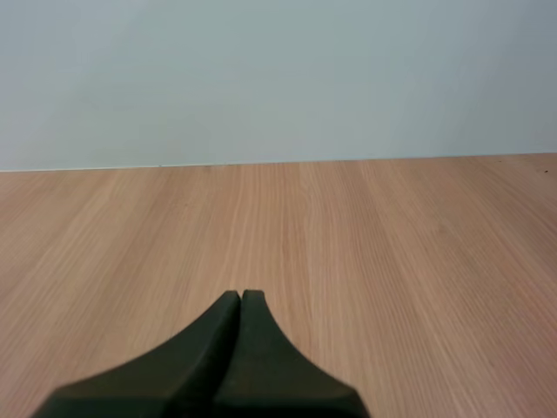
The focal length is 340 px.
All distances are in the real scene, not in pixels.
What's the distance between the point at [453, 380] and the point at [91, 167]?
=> approx. 50.6 centimetres
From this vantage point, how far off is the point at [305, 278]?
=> approx. 30.0 centimetres
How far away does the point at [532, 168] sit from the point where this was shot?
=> approx. 44.1 centimetres
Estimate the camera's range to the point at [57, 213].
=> approx. 39.9 centimetres
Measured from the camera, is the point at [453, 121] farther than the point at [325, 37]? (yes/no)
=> yes
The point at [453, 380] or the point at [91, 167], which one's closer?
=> the point at [453, 380]
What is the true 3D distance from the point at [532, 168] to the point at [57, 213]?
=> approx. 60.3 centimetres
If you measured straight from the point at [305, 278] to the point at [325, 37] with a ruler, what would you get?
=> approx. 27.7 centimetres
